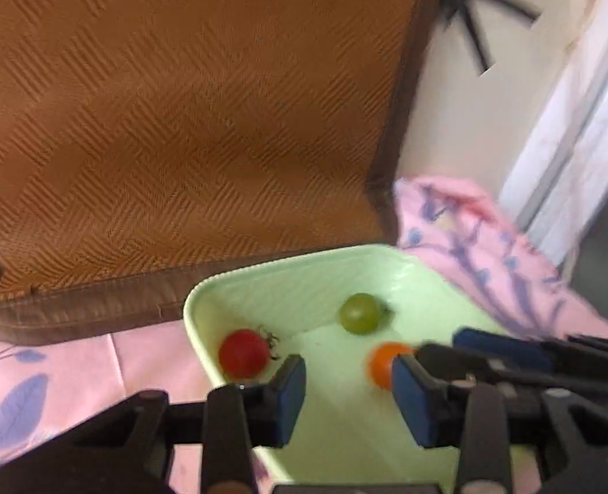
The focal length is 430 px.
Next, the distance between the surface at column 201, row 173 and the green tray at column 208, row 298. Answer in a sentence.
A string stretched from the surface at column 201, row 173 to the green tray at column 208, row 298 would measure 12.1 centimeters.
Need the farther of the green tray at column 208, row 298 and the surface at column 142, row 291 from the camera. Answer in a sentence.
Looking at the green tray at column 208, row 298 and the surface at column 142, row 291, the one further back is the surface at column 142, row 291.
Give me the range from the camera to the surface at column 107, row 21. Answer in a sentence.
The surface at column 107, row 21 lies at roughly 21.3 centimeters from the camera.
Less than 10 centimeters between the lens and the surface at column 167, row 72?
No.
